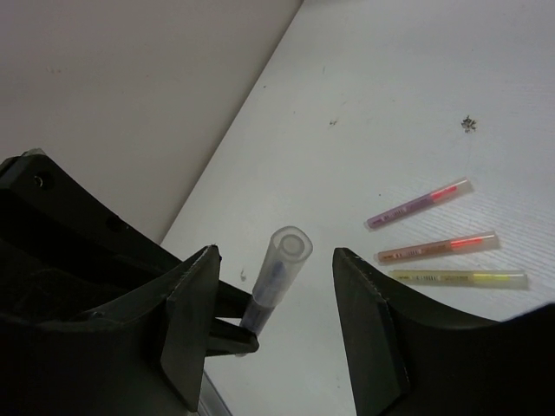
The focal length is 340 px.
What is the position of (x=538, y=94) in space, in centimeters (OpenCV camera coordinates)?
(26.3, -11.2, 33.7)

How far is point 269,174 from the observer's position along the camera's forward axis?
0.577 meters

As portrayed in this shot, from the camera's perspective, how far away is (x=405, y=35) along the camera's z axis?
0.497 m

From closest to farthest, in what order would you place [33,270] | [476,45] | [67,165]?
[33,270] → [476,45] → [67,165]

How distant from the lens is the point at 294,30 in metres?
0.728

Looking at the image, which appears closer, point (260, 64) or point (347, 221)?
point (347, 221)

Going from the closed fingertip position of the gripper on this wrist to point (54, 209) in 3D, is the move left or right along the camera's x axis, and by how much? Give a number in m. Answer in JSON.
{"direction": "left", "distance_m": 0.087}

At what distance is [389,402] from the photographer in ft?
0.249

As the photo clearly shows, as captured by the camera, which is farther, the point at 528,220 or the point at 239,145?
the point at 239,145

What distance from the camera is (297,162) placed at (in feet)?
1.769

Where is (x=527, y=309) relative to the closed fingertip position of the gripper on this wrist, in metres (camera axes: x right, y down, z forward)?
(0.204, 0.062, 0.123)

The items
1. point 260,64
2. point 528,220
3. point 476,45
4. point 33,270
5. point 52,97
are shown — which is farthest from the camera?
point 260,64

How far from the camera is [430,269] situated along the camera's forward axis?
0.337 m

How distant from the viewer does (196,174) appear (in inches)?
29.25

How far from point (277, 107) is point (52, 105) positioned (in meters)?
0.381

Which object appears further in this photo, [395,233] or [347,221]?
[347,221]

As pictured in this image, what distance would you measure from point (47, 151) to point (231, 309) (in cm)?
56.2

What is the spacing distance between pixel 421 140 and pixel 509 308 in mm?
206

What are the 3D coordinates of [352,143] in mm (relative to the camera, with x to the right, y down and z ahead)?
(109, -88, 478)

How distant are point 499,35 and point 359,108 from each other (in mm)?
182

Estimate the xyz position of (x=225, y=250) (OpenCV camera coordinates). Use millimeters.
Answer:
(-82, 72, 570)

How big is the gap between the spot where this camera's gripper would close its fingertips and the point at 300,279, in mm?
301

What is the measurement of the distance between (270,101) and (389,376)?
2.116 feet

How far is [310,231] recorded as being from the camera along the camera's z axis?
0.462 m

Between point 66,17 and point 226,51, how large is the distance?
0.284 m

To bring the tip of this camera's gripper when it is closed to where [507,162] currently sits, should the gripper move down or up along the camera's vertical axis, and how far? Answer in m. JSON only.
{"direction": "up", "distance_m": 0.064}

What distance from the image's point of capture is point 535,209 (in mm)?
298
